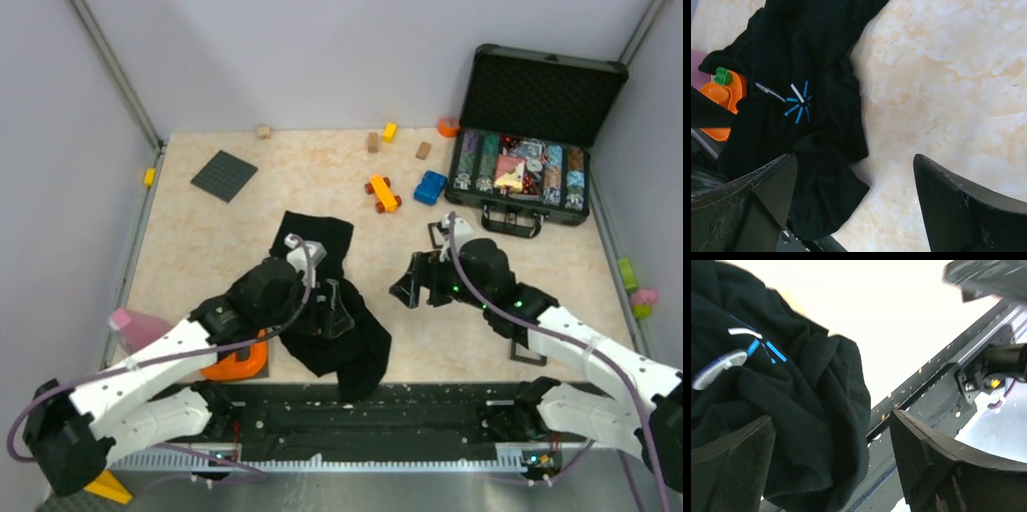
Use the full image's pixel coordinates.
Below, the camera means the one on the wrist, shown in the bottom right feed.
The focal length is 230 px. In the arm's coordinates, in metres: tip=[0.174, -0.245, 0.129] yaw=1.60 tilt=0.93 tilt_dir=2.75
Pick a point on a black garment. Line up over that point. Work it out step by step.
Black garment: at (819, 386)
Where the gripper would land: (808, 406)
Offset right in the picture ~ 0.016 m
Offset up in the picture ~ 0.017 m
Picture right, in the arm's axes = (cos(yaw), sin(yaw)) = (cos(1.60), sin(1.60)) = (-0.029, 1.000)
Picture up, in the arm's axes = (-sin(yaw), cos(yaw)) = (-1.000, -0.029)
Move = offset right * picture right + offset up * picture up = 0.016 * (-0.029, 1.000) + 0.017 * (-1.000, -0.029) = (-0.017, 0.016) m
Goal = tip + move = (0.174, -0.245) + (-0.017, 0.016) = (0.157, -0.229) m
Length of the move = sqrt((-0.017)**2 + 0.016**2) = 0.023 m
Lined up before moving (within 0.02 m)? 0.023 >= 0.02, so no
